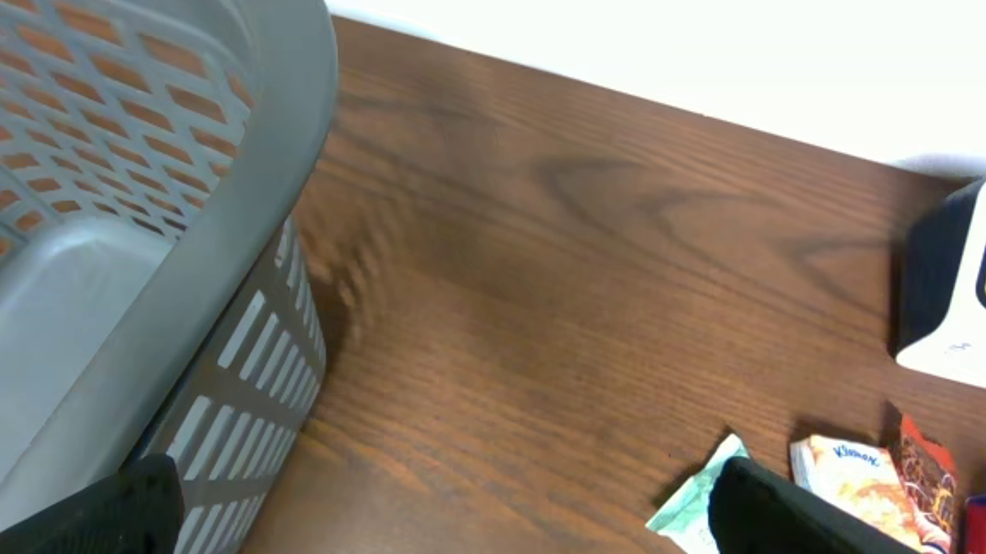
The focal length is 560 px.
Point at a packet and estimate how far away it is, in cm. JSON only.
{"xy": [921, 455], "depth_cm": 34.8}
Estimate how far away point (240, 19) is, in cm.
15.6
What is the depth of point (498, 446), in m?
0.367
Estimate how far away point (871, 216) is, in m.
0.426
